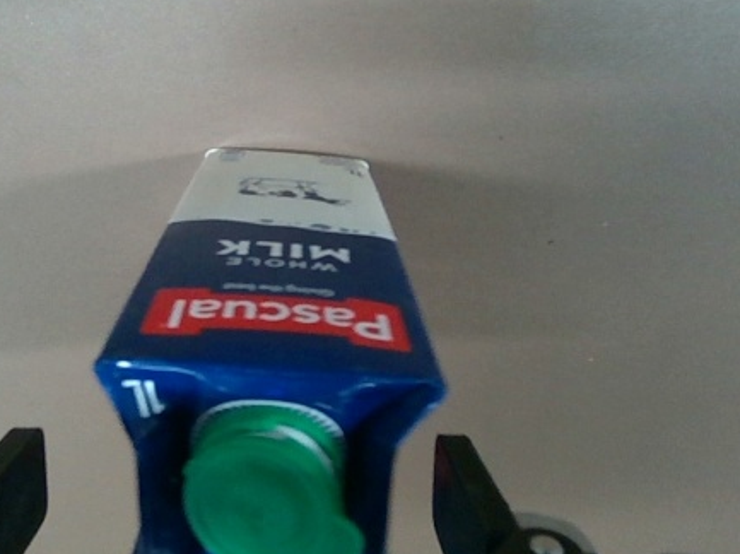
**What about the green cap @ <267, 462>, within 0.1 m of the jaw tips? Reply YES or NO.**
YES

